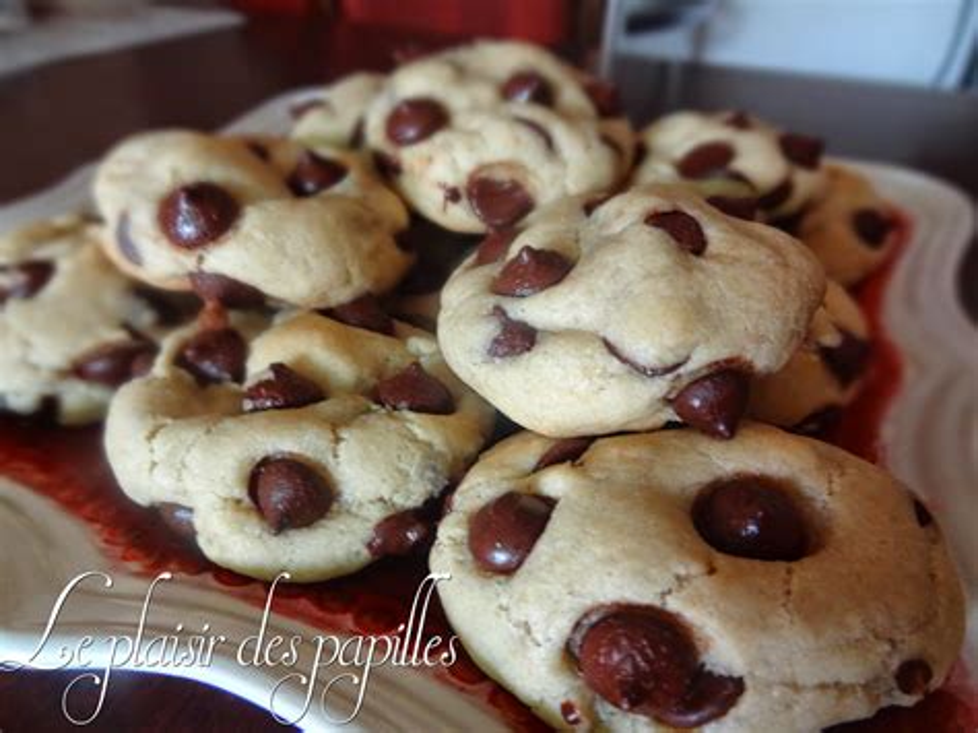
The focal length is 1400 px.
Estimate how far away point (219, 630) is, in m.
0.170
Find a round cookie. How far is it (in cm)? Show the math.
Position in the image: (296, 440)
Endpoints: (106, 444), (490, 428)
Size in pixels = sqrt((490 - 106)^2 + (444 - 428)^2) = 384 px
Actual size: about 5.0 cm
Distance = focal length * actual size / size in pixels = 1400 * 5.0 / 384 = 18.2 cm
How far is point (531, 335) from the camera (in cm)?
17.4
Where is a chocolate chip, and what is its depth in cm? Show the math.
Position in the image: (752, 519)
Endpoints: (694, 502), (807, 537)
Size in pixels = sqrt((807 - 694)^2 + (537 - 502)^2) = 118 px
Actual size: about 1.4 cm
Distance = focal length * actual size / size in pixels = 1400 * 1.4 / 118 = 16.6 cm
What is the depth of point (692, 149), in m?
0.229
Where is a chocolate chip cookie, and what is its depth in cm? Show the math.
Position in the image: (628, 312)
Endpoints: (438, 333), (822, 292)
Size in pixels = sqrt((822 - 438)^2 + (333 - 292)^2) = 386 px
Actual size: about 4.8 cm
Distance = focal length * actual size / size in pixels = 1400 * 4.8 / 386 = 17.4 cm
